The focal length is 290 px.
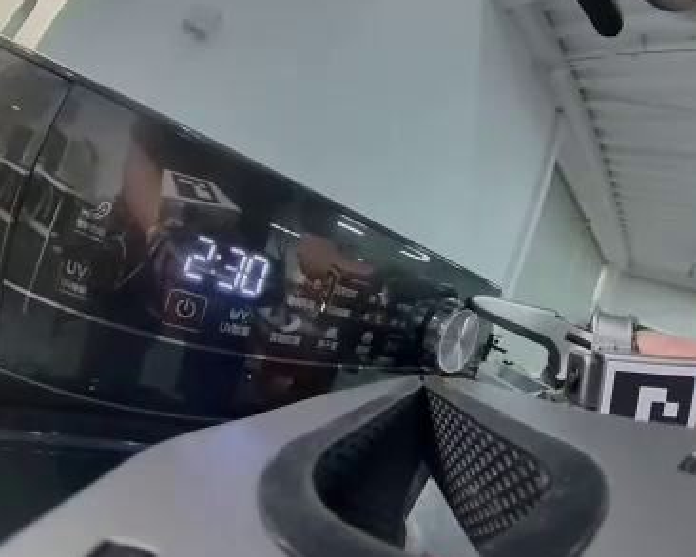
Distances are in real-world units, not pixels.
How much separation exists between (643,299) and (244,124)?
5.594 meters

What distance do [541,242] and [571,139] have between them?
95.2 cm

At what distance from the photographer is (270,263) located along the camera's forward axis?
153mm

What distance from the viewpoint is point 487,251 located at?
4.937 ft

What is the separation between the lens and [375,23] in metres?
0.815

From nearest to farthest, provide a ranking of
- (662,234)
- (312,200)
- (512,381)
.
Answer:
1. (312,200)
2. (512,381)
3. (662,234)

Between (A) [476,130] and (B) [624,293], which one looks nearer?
(A) [476,130]

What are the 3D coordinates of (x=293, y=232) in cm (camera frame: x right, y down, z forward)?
(-2.9, -2.4, 15.4)

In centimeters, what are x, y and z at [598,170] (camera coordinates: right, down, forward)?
(234.9, -99.2, 194.0)

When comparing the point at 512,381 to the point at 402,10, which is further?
the point at 512,381

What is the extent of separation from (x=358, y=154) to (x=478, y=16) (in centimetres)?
105.3

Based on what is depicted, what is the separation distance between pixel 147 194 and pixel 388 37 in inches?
45.35

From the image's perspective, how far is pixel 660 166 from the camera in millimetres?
1514

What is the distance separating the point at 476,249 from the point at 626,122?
1.841 meters

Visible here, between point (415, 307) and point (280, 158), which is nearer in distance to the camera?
point (415, 307)

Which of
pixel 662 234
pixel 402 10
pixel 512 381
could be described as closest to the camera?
pixel 402 10

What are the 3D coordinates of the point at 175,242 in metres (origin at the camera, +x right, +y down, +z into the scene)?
(-0.086, -0.016, 0.138)

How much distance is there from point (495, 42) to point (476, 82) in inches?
13.04

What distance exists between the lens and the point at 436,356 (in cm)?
20.5

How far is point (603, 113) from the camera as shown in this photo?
58.08 inches

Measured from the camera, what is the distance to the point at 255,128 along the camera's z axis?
792 millimetres

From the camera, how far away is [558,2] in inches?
36.48

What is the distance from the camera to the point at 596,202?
2340 mm
